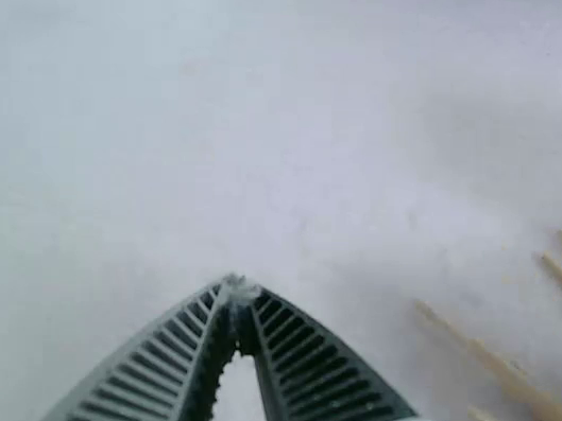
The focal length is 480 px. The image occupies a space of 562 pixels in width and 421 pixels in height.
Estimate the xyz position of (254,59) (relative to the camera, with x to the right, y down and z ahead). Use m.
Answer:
(-0.017, -0.097, 0.307)

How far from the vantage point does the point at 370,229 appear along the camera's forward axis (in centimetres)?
23.8

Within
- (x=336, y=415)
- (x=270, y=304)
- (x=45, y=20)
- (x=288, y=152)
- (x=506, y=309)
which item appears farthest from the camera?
(x=45, y=20)

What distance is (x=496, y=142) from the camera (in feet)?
0.88

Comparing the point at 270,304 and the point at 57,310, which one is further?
the point at 57,310

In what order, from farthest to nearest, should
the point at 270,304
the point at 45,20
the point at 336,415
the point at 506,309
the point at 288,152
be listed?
the point at 45,20 > the point at 288,152 > the point at 506,309 > the point at 270,304 > the point at 336,415

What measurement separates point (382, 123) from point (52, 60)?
21.7cm

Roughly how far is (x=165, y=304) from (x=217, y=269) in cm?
2.8

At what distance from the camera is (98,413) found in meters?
0.09

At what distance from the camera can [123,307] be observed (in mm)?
218

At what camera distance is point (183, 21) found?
0.33m

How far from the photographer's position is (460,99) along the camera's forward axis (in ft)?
0.94

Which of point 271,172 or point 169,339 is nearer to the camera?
point 169,339

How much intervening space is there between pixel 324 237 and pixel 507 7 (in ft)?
0.72

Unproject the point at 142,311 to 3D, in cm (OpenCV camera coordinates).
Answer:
(-6.2, 4.5, 21.6)

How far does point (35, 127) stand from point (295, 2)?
0.638 feet

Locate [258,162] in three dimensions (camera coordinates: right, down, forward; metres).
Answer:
(-0.012, -0.026, 0.262)

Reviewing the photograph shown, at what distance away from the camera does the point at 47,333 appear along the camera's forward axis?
211 millimetres

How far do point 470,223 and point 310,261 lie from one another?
8.0 centimetres

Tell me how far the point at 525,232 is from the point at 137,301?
18.4 centimetres

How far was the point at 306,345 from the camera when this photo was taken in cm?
10.6

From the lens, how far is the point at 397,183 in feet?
0.83
